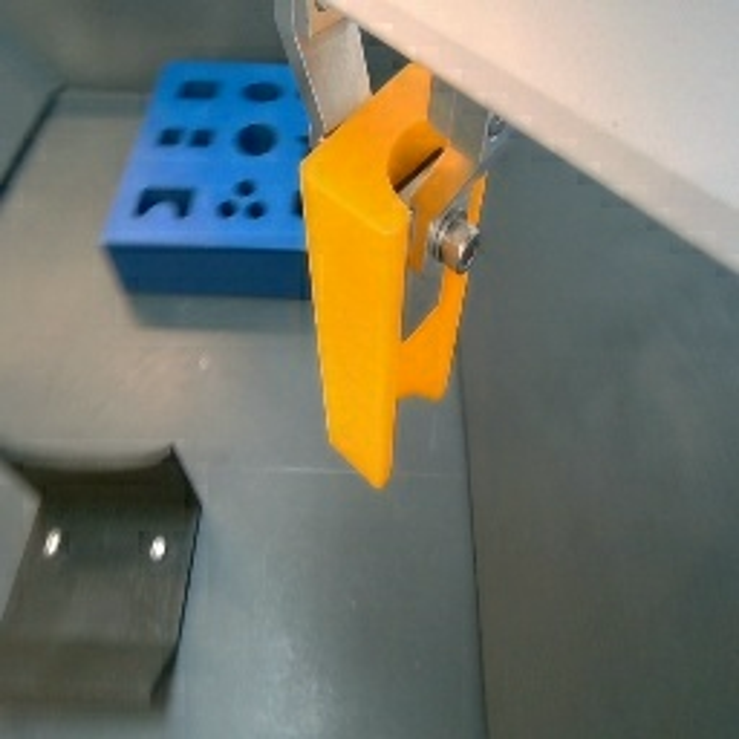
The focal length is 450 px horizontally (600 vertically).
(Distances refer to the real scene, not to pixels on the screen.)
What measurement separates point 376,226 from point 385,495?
266mm

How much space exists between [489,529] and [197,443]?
0.772 feet

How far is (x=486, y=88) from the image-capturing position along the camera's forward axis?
0.078 metres

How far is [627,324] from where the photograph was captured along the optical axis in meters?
0.296

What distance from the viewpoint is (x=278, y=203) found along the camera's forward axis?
42.2cm

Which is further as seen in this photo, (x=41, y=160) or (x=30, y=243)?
(x=41, y=160)

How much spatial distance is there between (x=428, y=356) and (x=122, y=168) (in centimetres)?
48.5

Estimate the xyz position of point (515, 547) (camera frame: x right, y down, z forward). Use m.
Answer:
(0.106, 0.091, 0.307)

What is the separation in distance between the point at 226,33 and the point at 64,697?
0.522 metres

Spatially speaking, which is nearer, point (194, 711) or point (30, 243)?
point (194, 711)

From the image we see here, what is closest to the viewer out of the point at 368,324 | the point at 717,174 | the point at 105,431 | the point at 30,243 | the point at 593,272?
the point at 717,174

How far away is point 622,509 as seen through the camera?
0.264m

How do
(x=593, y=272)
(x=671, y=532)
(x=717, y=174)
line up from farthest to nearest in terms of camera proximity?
(x=593, y=272), (x=671, y=532), (x=717, y=174)

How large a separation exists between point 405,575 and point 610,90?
0.300 metres

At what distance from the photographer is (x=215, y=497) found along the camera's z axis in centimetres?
34.9

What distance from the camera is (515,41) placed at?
0.236 ft

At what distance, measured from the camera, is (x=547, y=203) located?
38.5cm

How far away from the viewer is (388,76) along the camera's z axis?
0.565m

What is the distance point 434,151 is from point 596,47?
63mm

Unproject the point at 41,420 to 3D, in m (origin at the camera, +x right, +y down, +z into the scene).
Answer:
(-0.267, 0.032, 0.373)

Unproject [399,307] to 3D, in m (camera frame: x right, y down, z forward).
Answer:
(0.011, -0.013, 0.125)

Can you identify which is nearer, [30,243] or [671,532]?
[671,532]

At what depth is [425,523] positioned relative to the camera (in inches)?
13.64
